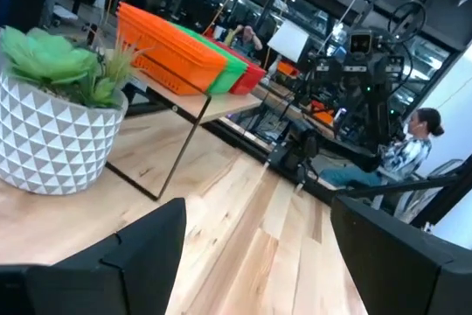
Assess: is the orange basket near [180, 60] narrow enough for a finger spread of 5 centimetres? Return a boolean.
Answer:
false
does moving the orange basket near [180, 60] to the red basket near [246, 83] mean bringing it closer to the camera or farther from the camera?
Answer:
farther
